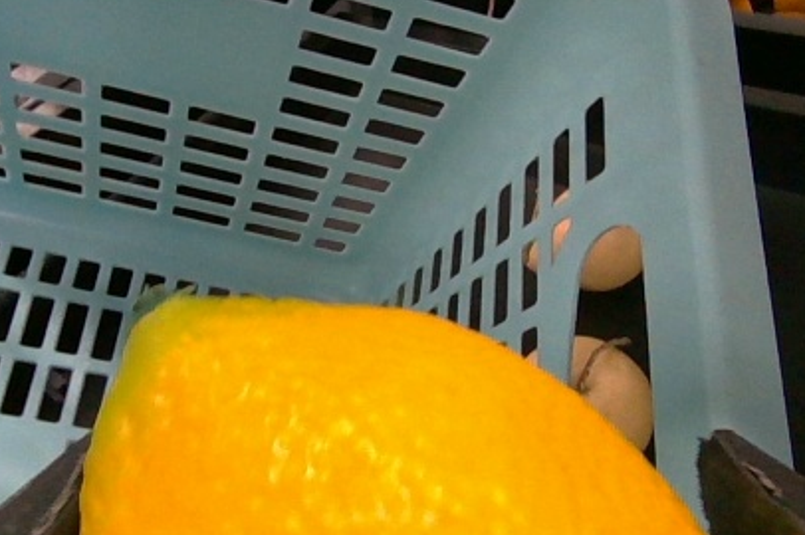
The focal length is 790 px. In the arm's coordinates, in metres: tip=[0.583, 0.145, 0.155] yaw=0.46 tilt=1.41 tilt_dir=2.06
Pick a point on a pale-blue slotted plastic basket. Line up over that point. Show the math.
Pale-blue slotted plastic basket: at (659, 12)
Where the gripper would land: (401, 458)
Gap right in the picture: about 0.071 m
Gap up in the picture: about 0.128 m
Picture right, in the arm's axes = (cos(yaw), sin(yaw)) = (cos(0.46), sin(0.46)) = (0.896, 0.444)
Picture up, in the arm's axes = (-sin(yaw), cos(yaw)) = (-0.444, 0.896)
Move = gap right * picture right + gap up * picture up = 0.071 * (0.896, 0.444) + 0.128 * (-0.444, 0.896) = (0.007, 0.146) m
New position = tip + move = (0.583, 0.145) + (0.007, 0.146) = (0.590, 0.291) m
Length of the move = sqrt(0.007^2 + 0.146^2) = 0.146 m
Already lined up (within 0.02 m)? 0.146 >= 0.02, so no
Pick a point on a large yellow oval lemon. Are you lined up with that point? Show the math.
Large yellow oval lemon: at (397, 510)
Where the gripper would land: (401, 458)
Gap right in the picture: about 0.001 m
Gap up in the picture: about -0.024 m
Picture right, in the arm's axes = (cos(yaw), sin(yaw)) = (cos(0.46), sin(0.46)) = (0.896, 0.444)
Picture up, in the arm's axes = (-sin(yaw), cos(yaw)) = (-0.444, 0.896)
Move = gap right * picture right + gap up * picture up = 0.001 * (0.896, 0.444) + (-0.024) * (-0.444, 0.896) = (0.012, -0.021) m
New position = tip + move = (0.583, 0.145) + (0.012, -0.021) = (0.595, 0.124) m
Length of the move = sqrt(0.012^2 + (-0.021)^2) = 0.024 m
Lined up (within 0.02 m)? 0.024 >= 0.02, so no
